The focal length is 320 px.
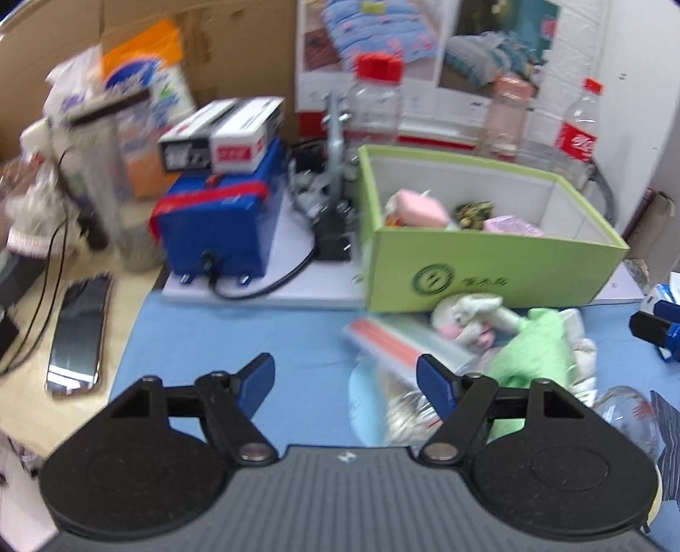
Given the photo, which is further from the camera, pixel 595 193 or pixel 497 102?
pixel 595 193

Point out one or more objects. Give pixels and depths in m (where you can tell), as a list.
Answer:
- blue mat (238, 339): 0.266 m
- small white plush toy (467, 316): 0.250 m
- phone (78, 335)
- light green towel (531, 351): 0.176 m

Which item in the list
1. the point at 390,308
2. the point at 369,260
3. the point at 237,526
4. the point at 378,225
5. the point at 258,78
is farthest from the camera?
the point at 258,78

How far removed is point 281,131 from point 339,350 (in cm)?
37.9

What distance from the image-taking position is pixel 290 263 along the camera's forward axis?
1.036 ft

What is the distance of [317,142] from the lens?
1.492 feet

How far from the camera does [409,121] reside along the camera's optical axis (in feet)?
1.31

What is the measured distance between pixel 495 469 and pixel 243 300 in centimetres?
25.6

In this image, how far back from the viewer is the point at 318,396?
23.7 centimetres

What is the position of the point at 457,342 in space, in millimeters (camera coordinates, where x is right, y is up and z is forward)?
(91, -50, 253)

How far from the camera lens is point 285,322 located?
28.4cm

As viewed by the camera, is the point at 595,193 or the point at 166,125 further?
the point at 595,193

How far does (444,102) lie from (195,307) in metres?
0.46

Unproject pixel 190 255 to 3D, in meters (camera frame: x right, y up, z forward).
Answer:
(-0.150, 0.026, 0.272)

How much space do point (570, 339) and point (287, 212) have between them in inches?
13.15

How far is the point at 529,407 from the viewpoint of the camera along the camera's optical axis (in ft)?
0.25

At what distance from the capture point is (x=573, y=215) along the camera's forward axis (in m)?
0.33

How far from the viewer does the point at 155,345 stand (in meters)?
0.25
